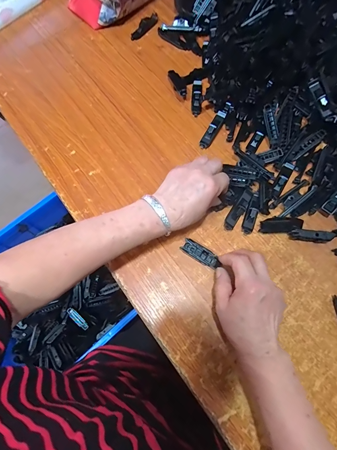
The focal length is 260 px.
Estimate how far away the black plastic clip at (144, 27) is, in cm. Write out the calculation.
Edge pixels: (130, 38), (157, 14)
Actual span ≈ 7.7 cm
Apparent span = √((157 − 130)² + (38 − 14)²) = 36 px
Depth = focal length × actual span ÷ apparent span = 260 × 7.7 ÷ 36 = 55.6 cm
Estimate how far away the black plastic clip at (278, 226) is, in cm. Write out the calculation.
Edge pixels: (259, 225), (303, 224)
Actual span ≈ 7.0 cm
Apparent span = √((303 − 259)² + (225 − 224)²) = 44 px
Depth = focal length × actual span ÷ apparent span = 260 × 7.0 ÷ 44 = 41.4 cm
